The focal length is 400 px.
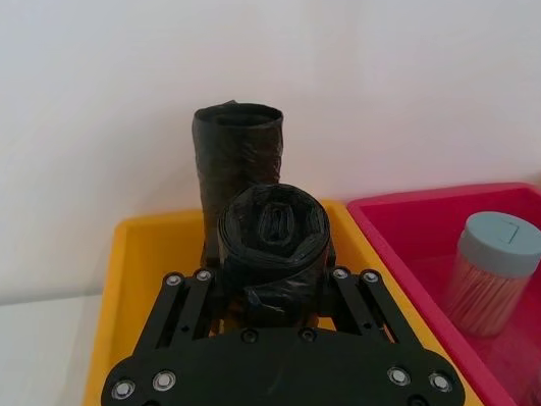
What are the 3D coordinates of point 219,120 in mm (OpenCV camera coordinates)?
(-28, -45, 217)

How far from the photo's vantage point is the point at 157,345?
0.412ft

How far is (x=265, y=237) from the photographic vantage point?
15.0 cm

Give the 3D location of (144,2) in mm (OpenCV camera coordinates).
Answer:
(-79, -125, 246)

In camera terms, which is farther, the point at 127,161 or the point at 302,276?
the point at 127,161

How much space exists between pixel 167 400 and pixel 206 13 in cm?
23.7

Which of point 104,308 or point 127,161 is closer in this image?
point 104,308

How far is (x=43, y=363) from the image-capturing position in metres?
0.279

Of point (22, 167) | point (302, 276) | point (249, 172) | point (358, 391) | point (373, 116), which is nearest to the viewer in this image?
point (358, 391)

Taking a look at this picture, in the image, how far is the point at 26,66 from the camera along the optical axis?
243 mm

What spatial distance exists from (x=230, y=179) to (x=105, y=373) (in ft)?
0.375

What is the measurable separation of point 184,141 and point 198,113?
0.082m

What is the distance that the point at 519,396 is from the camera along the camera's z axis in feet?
0.871

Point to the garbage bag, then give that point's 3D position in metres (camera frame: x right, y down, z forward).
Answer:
(273,226), at (0.001, 0.009, 0.153)

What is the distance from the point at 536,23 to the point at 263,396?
0.372 metres

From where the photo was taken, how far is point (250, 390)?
10.1 centimetres

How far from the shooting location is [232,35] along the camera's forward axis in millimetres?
271

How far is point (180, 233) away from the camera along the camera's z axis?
12.42 inches
